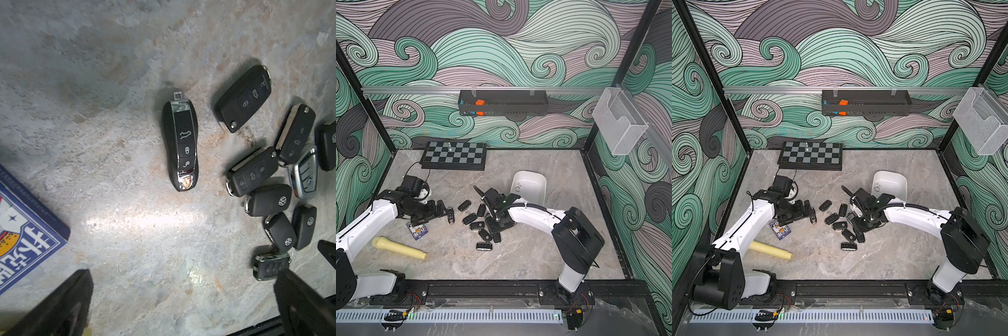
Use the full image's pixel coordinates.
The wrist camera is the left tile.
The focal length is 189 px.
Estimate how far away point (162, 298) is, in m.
0.217
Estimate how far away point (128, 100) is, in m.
0.152
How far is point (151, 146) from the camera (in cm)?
16.9
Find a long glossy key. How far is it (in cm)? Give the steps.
Position in the image: (181, 146)
Endpoints: (164, 142), (197, 140)
Apparent size = √((197 - 164)² + (142 - 140)²) = 33 px
Actual size ≈ 2.8 cm
Depth = focal length · actual size / apparent size = 189 · 2.8 / 33 = 16.0 cm
